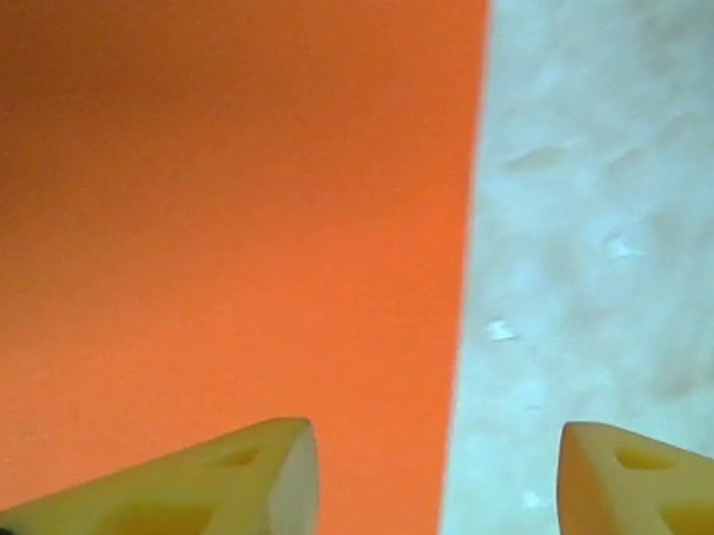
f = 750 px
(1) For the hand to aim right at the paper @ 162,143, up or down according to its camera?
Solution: Up.
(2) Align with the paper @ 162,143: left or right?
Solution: Left.
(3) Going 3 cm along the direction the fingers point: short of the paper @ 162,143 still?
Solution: Yes.
